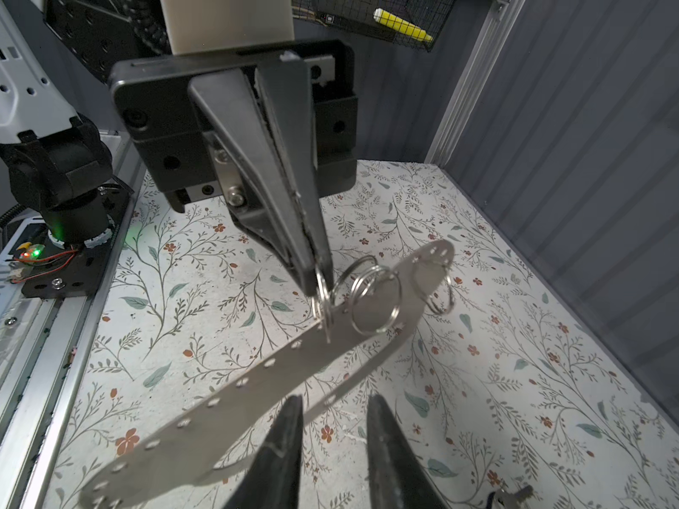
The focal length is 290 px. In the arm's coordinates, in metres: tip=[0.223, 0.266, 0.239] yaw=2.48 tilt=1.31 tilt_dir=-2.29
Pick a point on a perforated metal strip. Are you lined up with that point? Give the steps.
Perforated metal strip: pixel (253, 379)
Where the gripper would land if lowered vertically: below the image
Error right in the image ≈ -0.027 m
Error up in the image ≈ 0.007 m
Image right, in the arm's axes = (cos(yaw), sin(yaw)) = (cos(2.48), sin(2.48)) = (-0.789, 0.614)
Image up, in the arm's axes = (-sin(yaw), cos(yaw)) = (-0.614, -0.789)
Move = error right * image right + error up * image up = -0.027 * (-0.789, 0.614) + 0.007 * (-0.614, -0.789) = (0.017, -0.022) m
Goal = tip + move = (0.223, 0.266) + (0.017, -0.022) = (0.240, 0.244) m
Length of the move = sqrt(0.017^2 + (-0.022)^2) = 0.028 m
Lined up (within 0.02 m)? 0.028 >= 0.02, so no
